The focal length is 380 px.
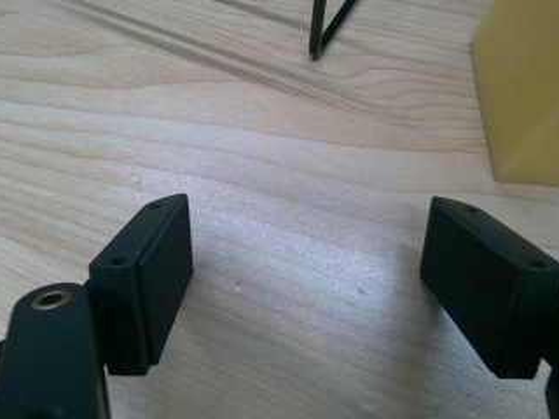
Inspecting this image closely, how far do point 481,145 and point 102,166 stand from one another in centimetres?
12.5

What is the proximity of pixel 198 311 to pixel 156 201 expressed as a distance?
1.25 inches

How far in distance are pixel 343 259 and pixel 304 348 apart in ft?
0.09

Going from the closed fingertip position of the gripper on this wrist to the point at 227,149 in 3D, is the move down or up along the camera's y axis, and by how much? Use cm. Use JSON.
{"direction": "up", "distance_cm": 2.6}

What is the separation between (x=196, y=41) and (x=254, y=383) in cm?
12.8

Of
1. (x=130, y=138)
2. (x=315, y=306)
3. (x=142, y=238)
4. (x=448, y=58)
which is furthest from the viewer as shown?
(x=448, y=58)

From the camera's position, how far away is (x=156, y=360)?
70 millimetres

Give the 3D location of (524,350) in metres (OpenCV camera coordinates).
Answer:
(0.043, 0.025, 0.066)

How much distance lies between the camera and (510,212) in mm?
115

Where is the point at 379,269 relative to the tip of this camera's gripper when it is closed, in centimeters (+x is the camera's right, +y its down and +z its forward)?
(2.0, 1.0, -0.7)

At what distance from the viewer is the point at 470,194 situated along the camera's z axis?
0.387ft

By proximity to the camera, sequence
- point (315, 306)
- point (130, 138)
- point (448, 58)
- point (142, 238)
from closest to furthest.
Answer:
point (142, 238), point (315, 306), point (130, 138), point (448, 58)

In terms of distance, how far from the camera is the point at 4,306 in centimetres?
10.0

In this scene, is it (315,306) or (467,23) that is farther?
(467,23)

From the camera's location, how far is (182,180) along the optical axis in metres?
0.12

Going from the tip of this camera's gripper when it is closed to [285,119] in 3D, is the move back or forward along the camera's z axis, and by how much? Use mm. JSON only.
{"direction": "forward", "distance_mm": 19}

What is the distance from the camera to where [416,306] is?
10.1 centimetres

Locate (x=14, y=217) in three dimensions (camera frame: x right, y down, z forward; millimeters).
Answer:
(-79, 2, 112)

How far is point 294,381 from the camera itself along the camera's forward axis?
92 mm

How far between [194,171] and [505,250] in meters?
0.09

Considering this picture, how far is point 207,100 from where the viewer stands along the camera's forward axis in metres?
0.14

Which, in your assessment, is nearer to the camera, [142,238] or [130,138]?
[142,238]

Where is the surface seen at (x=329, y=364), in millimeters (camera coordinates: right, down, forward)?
(12, 38, 94)

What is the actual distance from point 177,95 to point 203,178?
38mm

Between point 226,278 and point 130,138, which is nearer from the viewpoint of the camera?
point 226,278

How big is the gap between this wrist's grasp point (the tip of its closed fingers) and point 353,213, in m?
0.01

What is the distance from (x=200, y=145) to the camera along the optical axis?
12.6 centimetres
